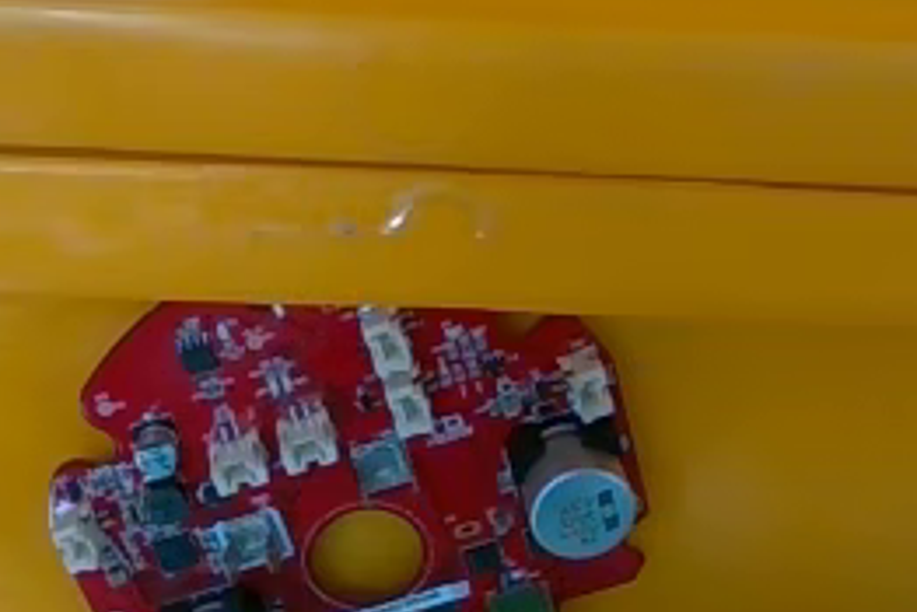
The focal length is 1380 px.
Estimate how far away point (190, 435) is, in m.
0.210
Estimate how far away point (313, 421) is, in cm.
20.8
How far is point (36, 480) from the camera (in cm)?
22.4
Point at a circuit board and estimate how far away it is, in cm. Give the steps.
Position in the image: (218, 452)
Endpoints: (54, 519), (635, 519)
Size in pixels = 635 − 54 = 581 px
Actual size ≈ 8.9 cm
Distance = focal length × actual size / size in pixels = 1380 × 8.9 / 581 = 21.1 cm
